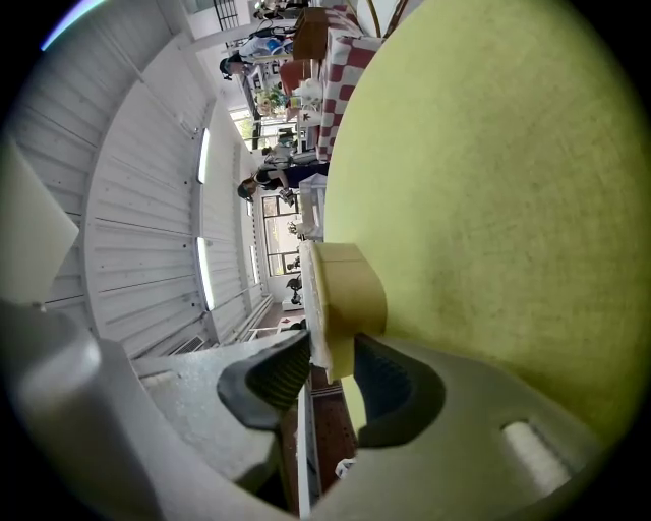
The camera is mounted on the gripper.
Query: Between the spot at pixel (221, 206) and the tray near (344, 289), which is nearer the lens?
A: the spot at pixel (221, 206)
B: the tray near (344, 289)
Result: B
Query: In terms of depth, which comes first from the camera: the spot at pixel (237, 238) or the spot at pixel (215, 220)?
A: the spot at pixel (215, 220)
B: the spot at pixel (237, 238)
Result: A
Query: please estimate depth for the spot at pixel (310, 225)
A: 2.58m
B: 1.67m
Result: B
Query: Range to the spot at pixel (342, 271)?
A: 0.17m
B: 0.12m
C: 0.25m
Result: B
Query: Quick one: depth of the spot at pixel (236, 146)?
A: 4.18m
B: 2.78m
C: 1.85m
D: 6.29m
Result: A
Query: What's the camera's distance to the spot at pixel (284, 303)?
A: 7.34m
B: 5.19m
Result: B
